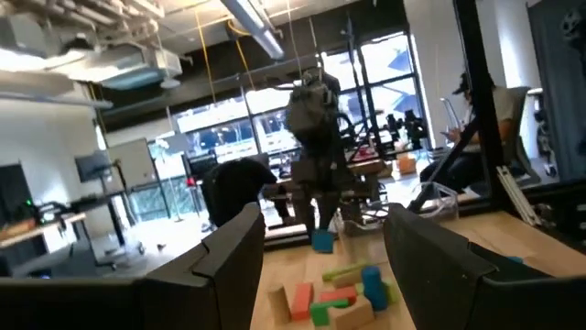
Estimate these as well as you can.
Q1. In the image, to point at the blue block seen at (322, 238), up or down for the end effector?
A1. down

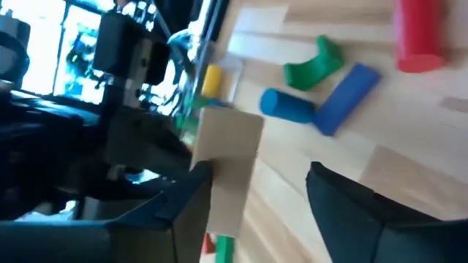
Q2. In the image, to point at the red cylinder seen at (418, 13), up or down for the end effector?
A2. up

